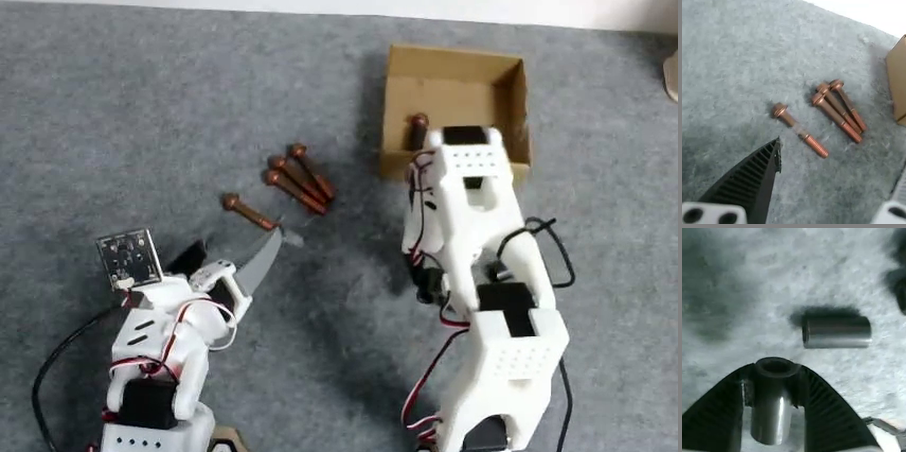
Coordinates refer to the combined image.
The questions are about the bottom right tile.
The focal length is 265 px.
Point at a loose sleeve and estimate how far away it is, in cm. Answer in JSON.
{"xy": [836, 331], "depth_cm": 13.4}
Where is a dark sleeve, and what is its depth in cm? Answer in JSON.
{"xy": [769, 407], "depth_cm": 10.9}
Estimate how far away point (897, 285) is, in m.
0.13
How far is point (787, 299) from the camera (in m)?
0.13
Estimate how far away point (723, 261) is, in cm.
11.5
